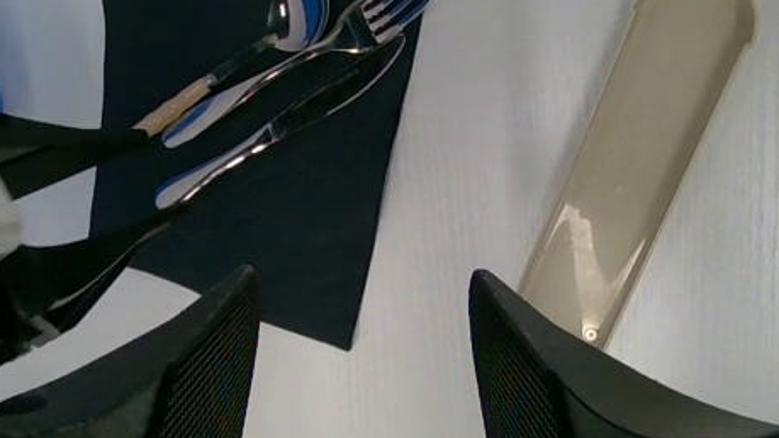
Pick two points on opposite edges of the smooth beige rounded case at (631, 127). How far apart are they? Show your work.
Real span ≈ 4.7 cm
Edge pixels: (595, 110), (693, 156)
Span in pixels = √((693 − 595)² + (156 − 110)²) = 108 px
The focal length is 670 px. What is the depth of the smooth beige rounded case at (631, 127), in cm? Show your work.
Depth = focal length × real span ÷ span in pixels = 670 × 4.7 ÷ 108 = 29.2 cm
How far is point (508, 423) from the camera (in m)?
0.103
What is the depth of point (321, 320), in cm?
37.9
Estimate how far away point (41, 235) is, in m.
0.462
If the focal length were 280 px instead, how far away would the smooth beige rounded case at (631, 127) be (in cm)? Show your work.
Depth = focal length × real span ÷ span in pixels = 280 × 4.7 ÷ 108 = 12.2 cm
